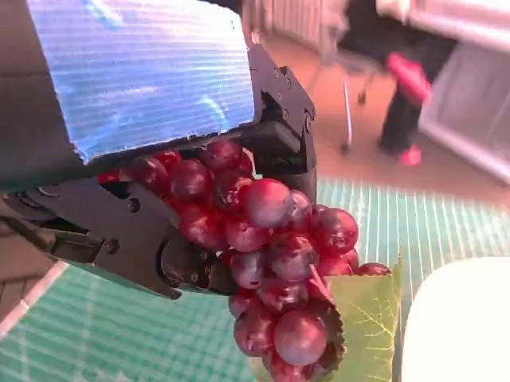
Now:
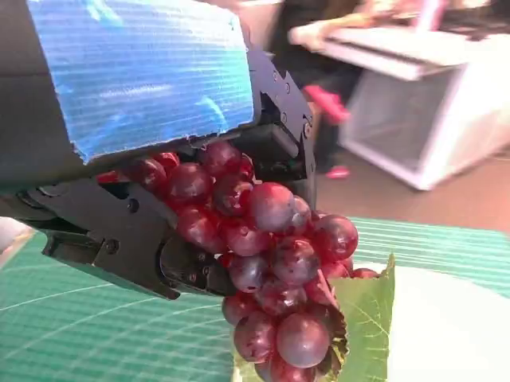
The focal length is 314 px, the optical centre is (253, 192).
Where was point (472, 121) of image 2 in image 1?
out of view
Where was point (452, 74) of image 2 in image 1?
out of view
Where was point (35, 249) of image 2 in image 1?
hidden
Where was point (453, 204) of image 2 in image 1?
out of view
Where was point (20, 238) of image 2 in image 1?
hidden
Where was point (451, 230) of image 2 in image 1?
out of view
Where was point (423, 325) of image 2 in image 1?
out of view
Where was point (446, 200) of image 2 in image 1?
out of view
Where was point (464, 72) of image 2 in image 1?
out of view
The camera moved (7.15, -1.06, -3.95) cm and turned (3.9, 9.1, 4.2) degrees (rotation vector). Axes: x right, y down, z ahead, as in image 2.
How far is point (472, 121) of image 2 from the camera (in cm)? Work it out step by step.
Match in image 1: out of view, so can't triangulate
Estimated depth ≈ 159.4 cm
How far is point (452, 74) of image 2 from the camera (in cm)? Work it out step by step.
Match in image 1: out of view, so can't triangulate
Estimated depth ≈ 138.8 cm
